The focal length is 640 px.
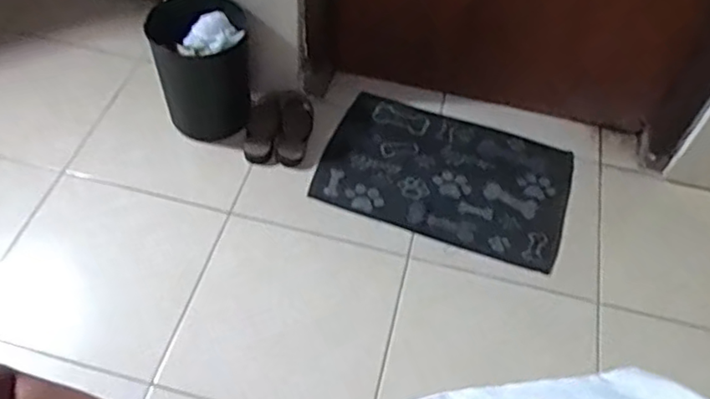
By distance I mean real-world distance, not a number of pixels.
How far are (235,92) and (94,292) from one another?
0.536 meters

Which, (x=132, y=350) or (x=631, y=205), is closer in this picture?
(x=132, y=350)

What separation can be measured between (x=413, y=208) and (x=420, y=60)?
499 millimetres

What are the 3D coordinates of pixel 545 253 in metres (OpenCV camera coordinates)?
(0.417, 0.117, 1.404)

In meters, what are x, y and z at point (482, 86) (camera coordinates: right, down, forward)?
(0.357, -0.317, 1.793)

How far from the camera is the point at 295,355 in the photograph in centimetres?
125.2

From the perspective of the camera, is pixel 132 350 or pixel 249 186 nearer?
pixel 132 350

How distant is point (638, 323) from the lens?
1318mm

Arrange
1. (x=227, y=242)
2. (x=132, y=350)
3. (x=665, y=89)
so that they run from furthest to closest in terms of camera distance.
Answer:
(x=665, y=89) > (x=227, y=242) > (x=132, y=350)

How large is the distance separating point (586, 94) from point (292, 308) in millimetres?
938

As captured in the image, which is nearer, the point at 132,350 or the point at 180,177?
the point at 132,350

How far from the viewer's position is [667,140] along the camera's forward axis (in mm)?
1548

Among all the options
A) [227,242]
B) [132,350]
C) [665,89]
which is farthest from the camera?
[665,89]

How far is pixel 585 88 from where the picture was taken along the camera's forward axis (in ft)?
5.397

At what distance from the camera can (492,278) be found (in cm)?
133.8

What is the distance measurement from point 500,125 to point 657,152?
38.3 cm

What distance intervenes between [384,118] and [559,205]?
472 millimetres

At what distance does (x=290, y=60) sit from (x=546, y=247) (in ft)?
2.311

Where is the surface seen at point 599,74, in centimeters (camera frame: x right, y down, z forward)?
(61.7, -31.5, 161.6)

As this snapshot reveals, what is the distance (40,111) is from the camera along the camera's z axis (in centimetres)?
159.4

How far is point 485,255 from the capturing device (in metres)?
1.386

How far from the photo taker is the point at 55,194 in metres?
1.437

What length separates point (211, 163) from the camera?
1462 millimetres
